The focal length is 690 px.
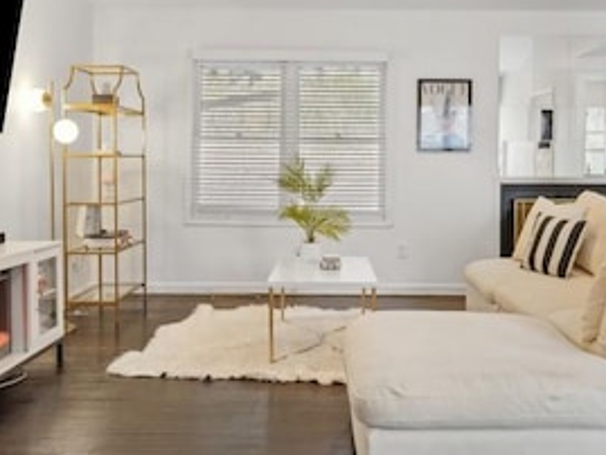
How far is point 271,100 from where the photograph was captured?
565cm

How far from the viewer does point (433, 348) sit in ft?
7.65

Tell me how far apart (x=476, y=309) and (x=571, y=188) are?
1.87 m

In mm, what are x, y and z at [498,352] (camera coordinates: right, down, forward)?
(645, 401, 2261)

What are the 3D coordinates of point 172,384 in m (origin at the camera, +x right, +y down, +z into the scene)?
(-0.63, 0.75, 3.50)

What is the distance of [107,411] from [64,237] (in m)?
2.24

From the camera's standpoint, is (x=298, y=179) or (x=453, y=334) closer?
(x=453, y=334)

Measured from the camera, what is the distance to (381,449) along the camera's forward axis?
203 cm

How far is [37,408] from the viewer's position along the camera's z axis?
10.5 ft

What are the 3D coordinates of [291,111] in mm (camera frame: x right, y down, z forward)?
(-84, -975, 5636)

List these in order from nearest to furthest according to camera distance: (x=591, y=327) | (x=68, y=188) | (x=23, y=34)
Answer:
(x=591, y=327), (x=23, y=34), (x=68, y=188)

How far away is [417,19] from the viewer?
551 cm

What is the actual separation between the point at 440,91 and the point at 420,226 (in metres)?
1.13

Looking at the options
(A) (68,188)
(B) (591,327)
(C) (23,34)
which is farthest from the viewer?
(A) (68,188)

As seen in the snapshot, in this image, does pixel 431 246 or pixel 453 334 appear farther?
pixel 431 246

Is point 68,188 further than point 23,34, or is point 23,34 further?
point 68,188

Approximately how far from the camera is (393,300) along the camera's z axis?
5477mm

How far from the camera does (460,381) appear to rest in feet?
6.72

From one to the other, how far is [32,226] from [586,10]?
15.0 ft

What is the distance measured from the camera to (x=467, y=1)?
17.4 feet

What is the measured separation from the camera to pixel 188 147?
5694mm

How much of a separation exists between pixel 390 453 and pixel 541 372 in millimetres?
504

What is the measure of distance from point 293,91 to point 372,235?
1.36 metres
